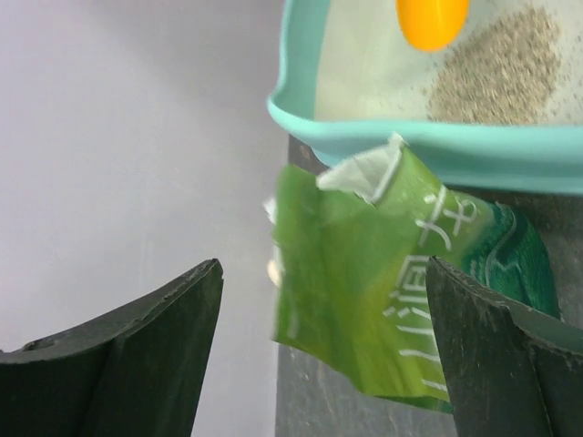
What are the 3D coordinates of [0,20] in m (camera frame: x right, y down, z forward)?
(-0.361, -0.247, 0.524)

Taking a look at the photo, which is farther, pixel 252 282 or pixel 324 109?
pixel 252 282

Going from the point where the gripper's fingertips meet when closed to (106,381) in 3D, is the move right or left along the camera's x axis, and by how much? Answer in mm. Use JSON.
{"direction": "left", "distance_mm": 46}

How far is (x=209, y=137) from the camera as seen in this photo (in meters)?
0.665

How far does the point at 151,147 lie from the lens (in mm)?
615

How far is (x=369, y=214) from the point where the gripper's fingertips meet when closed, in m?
0.102

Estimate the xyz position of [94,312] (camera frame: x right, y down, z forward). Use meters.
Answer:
(-0.268, 0.129, 0.561)

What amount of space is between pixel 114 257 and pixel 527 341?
58.7 centimetres

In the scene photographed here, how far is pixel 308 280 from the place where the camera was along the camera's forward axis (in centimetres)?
21.7

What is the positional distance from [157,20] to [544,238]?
617mm

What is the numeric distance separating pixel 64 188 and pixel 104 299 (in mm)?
161

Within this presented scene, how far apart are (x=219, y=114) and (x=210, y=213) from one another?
0.554 feet

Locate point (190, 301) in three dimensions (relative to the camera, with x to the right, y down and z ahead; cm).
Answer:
(-2.9, 2.4, 11.7)

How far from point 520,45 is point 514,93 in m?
0.049

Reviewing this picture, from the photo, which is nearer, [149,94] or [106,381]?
[106,381]

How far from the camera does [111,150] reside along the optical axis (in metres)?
0.585

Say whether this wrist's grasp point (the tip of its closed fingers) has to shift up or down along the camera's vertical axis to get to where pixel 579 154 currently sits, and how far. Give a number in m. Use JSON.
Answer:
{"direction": "up", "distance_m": 0.061}

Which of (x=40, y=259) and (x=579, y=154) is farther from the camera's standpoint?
(x=40, y=259)

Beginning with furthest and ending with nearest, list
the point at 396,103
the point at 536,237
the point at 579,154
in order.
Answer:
the point at 396,103, the point at 536,237, the point at 579,154

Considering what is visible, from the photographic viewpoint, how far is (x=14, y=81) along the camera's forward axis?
1.733 ft

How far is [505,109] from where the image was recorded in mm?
384

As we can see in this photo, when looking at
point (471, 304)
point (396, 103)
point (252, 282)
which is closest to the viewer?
point (471, 304)

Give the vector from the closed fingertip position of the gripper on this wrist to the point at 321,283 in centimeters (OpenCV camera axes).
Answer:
(0.5, 1.8, 7.7)

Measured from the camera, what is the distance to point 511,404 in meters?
0.077

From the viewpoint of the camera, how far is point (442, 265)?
132 mm

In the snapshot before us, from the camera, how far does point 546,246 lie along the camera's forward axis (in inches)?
13.77

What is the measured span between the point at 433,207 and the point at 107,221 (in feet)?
1.584
